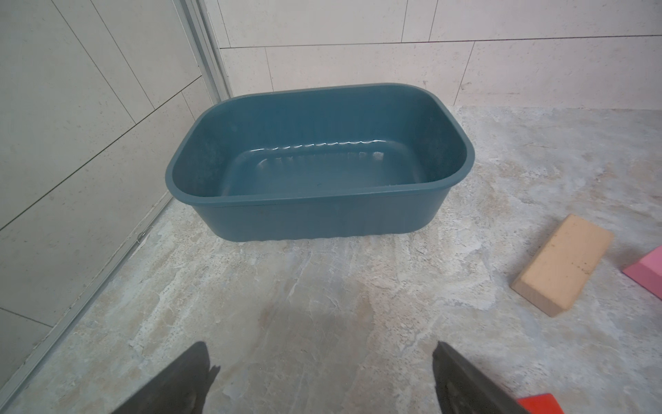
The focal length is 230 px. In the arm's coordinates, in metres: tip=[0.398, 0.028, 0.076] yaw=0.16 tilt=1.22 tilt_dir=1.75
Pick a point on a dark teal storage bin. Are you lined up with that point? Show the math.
Dark teal storage bin: pixel (341, 161)
Where the gripper would land, going straight down: (333, 376)
Gap right in the picture ≈ 0.017 m
Gap up in the picture ≈ 0.209 m
Picture right, in the arm's axes = (cos(yaw), sin(yaw)) = (cos(0.16), sin(0.16)) = (0.987, 0.159)
Picture up, in the arm's axes = (-sin(yaw), cos(yaw)) = (-0.159, 0.987)
Move = gap right × picture right + gap up × picture up = 0.017 × (0.987, 0.159) + 0.209 × (-0.159, 0.987) = (-0.016, 0.209) m
New position = tip + move = (0.398, 0.028) + (-0.016, 0.209) = (0.382, 0.237) m
Length of the move = √((-0.016)² + 0.209²) = 0.210 m
Lined up (within 0.02 m)? 0.210 ≥ 0.02, so no
